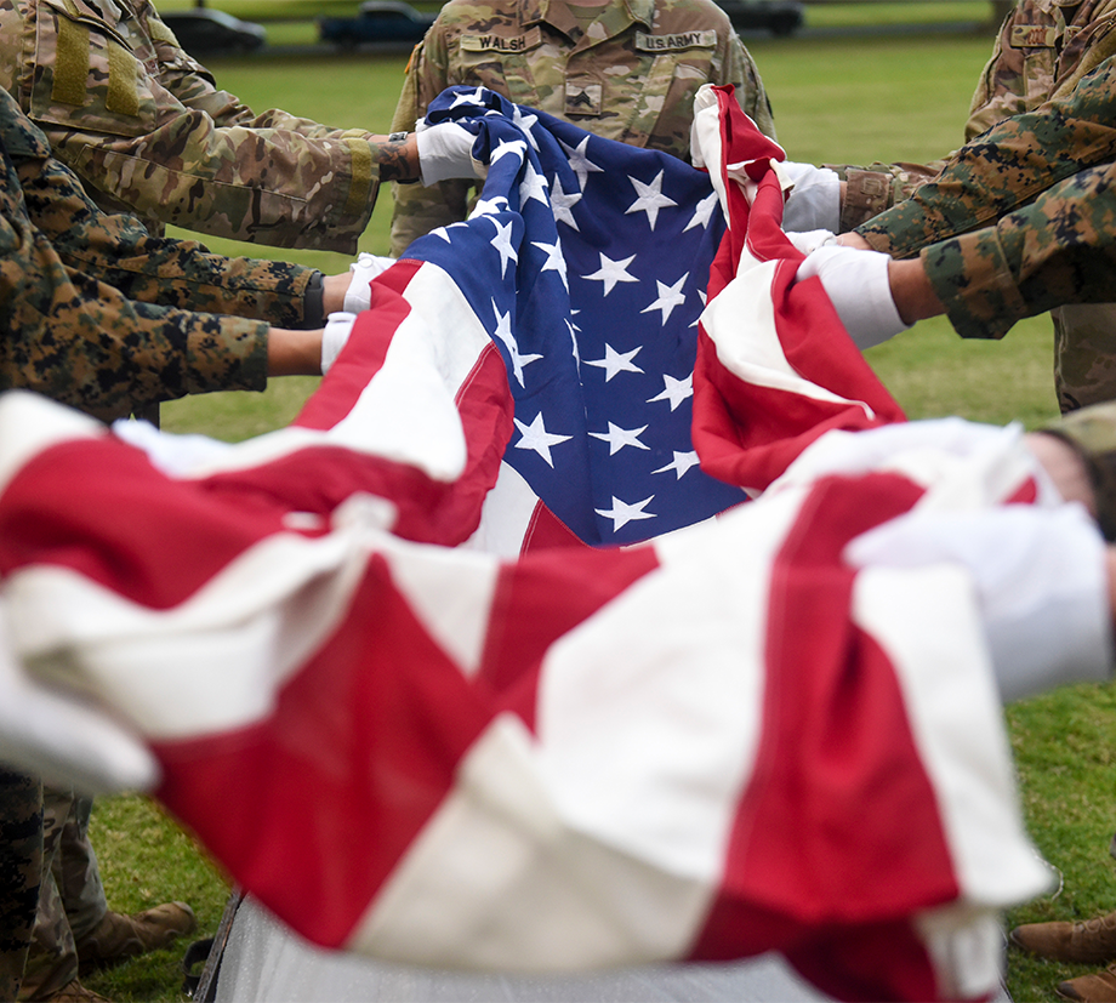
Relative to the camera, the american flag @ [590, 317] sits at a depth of 2.2 m.
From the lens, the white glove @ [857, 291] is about 1.8 m away.
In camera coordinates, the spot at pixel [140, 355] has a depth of 1.8 m.
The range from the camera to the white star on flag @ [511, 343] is 2.0 m.
